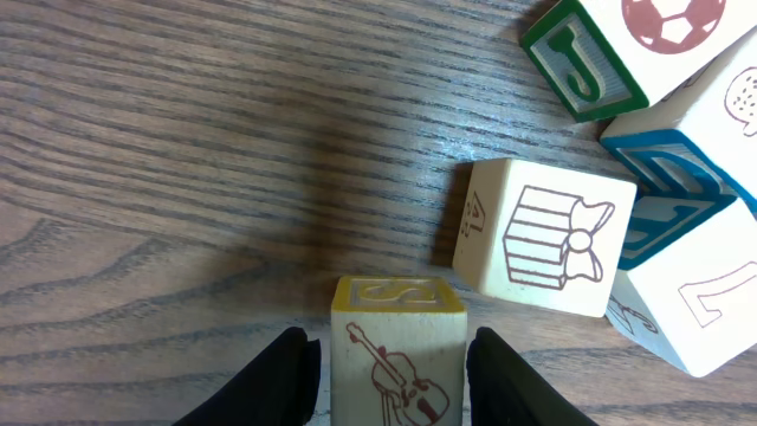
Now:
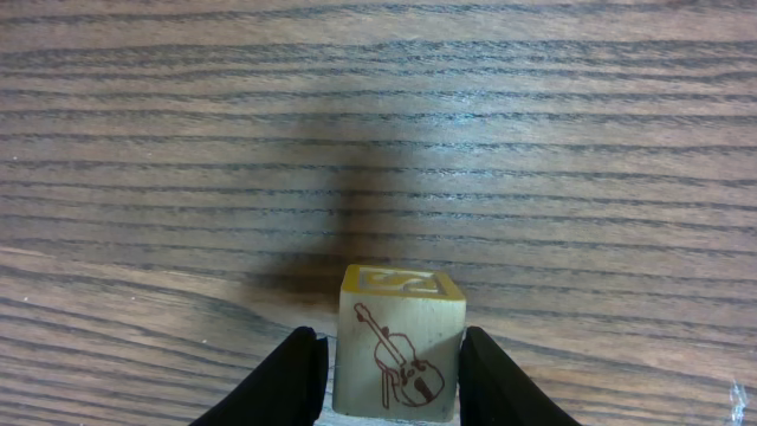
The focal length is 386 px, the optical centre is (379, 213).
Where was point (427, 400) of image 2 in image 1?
moved
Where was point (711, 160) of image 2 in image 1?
out of view
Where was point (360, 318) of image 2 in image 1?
moved
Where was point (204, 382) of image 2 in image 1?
out of view
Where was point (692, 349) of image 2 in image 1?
out of view
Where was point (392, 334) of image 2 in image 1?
moved
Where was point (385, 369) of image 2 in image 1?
moved
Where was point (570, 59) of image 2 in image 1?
out of view
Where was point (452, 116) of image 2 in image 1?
out of view
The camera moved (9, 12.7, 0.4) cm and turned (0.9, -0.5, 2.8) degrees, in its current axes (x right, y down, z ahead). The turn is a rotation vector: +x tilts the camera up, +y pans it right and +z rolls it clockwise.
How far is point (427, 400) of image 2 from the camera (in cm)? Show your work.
Match in image 1: it moved, so can't triangulate
Depth ≈ 8.9 cm
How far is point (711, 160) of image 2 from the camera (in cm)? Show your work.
Match in image 1: out of view, so can't triangulate
Depth ≈ 11.7 cm
